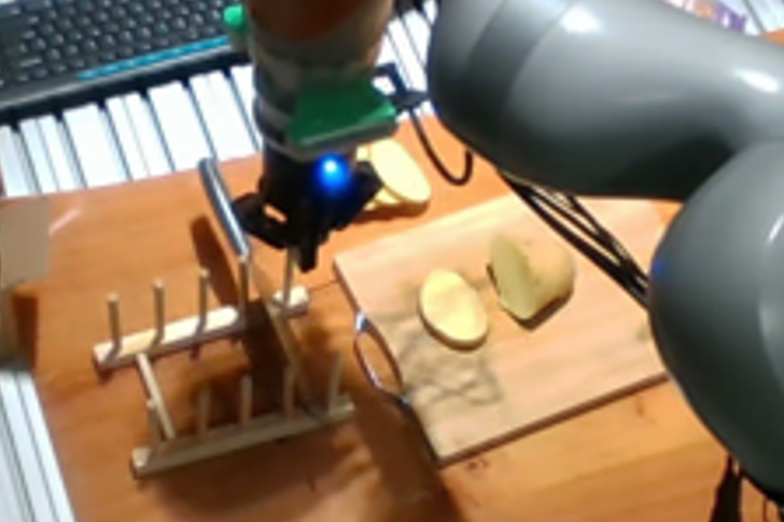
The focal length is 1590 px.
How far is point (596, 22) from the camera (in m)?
0.900
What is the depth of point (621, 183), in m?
0.940
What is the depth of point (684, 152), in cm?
92.2
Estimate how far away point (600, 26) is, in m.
0.900
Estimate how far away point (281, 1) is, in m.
1.032
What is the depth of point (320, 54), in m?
1.077
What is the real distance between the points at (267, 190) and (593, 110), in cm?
39.9
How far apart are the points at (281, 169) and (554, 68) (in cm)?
35.6
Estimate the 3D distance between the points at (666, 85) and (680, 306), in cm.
14.1
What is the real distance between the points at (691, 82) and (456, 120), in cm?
14.3
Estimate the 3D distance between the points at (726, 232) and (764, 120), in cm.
9.5
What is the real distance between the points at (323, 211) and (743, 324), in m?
0.533
